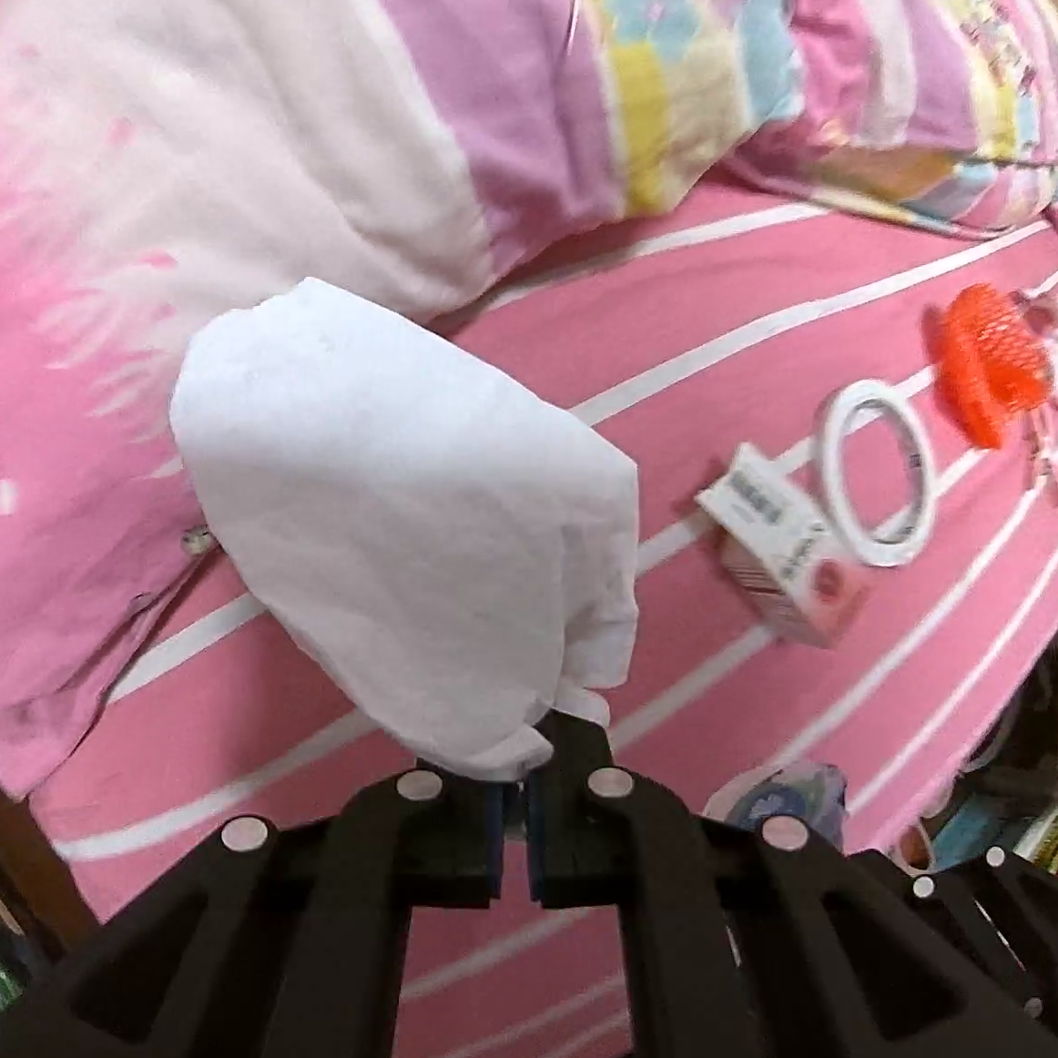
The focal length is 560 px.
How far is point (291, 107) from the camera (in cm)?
10.3
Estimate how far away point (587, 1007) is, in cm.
21.6
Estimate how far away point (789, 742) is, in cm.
24.1
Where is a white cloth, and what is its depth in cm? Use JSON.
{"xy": [436, 531], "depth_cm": 8.3}
